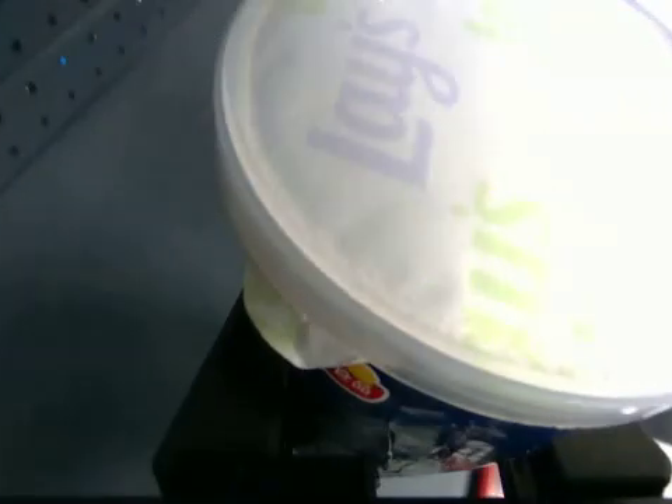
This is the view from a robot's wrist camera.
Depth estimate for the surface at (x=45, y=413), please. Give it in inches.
Around 7.8 inches.

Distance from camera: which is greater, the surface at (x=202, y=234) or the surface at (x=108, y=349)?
Probably the surface at (x=202, y=234).

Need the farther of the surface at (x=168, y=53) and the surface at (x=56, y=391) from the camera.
It's the surface at (x=168, y=53).

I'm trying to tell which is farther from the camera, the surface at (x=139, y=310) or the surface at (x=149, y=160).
The more distant is the surface at (x=149, y=160).

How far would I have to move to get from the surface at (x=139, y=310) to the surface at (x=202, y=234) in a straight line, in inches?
It comes to 2.0 inches.

